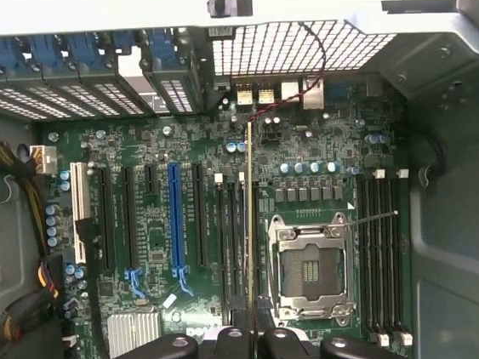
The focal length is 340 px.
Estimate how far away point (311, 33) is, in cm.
17.7
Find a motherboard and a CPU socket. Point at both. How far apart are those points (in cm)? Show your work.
Motherboard: at (155, 327), depth ≈ 29.3 cm
CPU socket: at (309, 268), depth ≈ 29.7 cm
Offset across the image ≈ 14.5 cm
Depth offset = 29.7 - 29.3 = 0.4 cm
Total distance = √(offset across the image² + depth offset²) = √(14.5² + 0.4²) = 14.5 cm
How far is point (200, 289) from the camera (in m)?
0.299
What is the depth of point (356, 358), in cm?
9.4
